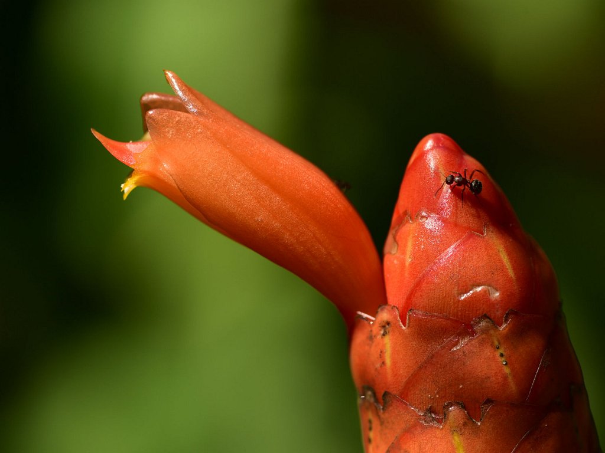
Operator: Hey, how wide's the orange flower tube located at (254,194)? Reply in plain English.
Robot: The orange flower tube located at (254,194): about 1.3 centimeters.
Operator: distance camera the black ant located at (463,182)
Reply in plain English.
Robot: The camera is 12.2 centimeters from the black ant located at (463,182).
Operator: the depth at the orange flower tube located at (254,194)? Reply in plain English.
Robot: 12.3 centimeters, roughly.
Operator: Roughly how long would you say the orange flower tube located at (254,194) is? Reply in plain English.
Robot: It's 3.8 centimeters long.
